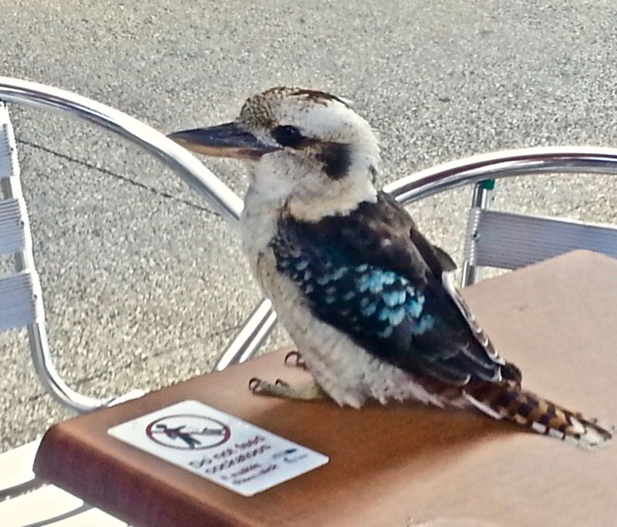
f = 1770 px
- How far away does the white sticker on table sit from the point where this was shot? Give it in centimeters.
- 106.9 centimetres
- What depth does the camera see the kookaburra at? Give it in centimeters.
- 107.6 centimetres
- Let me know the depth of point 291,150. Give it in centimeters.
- 107.3 centimetres
